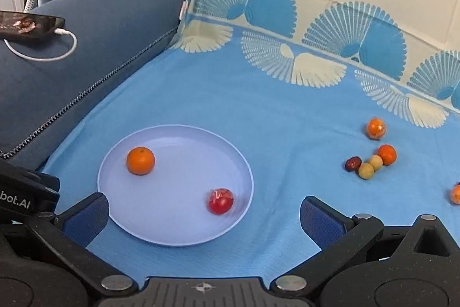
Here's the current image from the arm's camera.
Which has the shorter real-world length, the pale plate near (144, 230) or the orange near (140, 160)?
orange
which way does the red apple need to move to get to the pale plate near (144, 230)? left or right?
left
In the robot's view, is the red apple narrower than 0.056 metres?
yes
